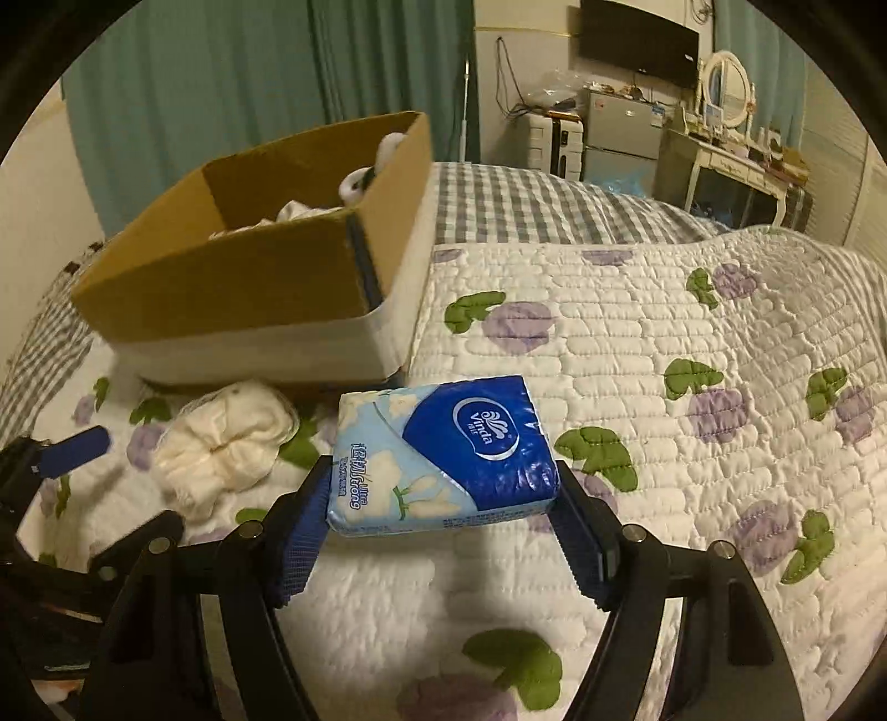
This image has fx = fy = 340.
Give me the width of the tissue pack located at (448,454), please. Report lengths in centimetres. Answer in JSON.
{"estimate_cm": 6.8}
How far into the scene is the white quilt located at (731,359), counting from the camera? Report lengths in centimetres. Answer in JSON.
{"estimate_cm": 17.1}
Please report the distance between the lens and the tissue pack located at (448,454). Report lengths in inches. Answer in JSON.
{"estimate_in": 4.1}
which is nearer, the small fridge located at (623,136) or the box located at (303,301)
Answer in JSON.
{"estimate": "box"}
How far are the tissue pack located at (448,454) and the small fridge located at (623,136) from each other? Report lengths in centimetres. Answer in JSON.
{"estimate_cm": 177.3}
